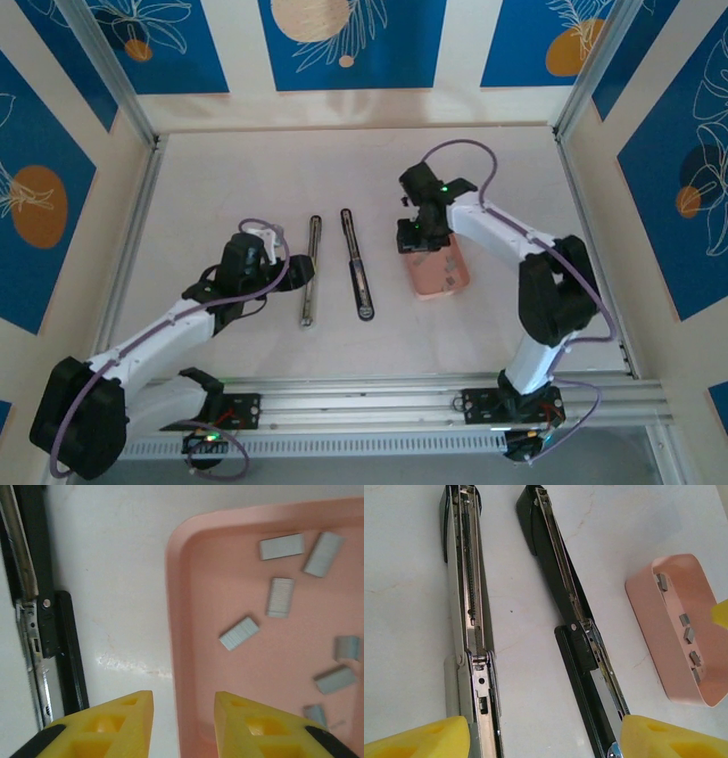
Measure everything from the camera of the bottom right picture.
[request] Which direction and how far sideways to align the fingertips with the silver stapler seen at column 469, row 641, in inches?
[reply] 1.9 in to the left
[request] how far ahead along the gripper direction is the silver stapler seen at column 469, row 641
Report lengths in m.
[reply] 0.081 m
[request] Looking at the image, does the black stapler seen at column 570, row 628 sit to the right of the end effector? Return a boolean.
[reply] True
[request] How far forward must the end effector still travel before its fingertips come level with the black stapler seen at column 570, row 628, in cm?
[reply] 14.1 cm
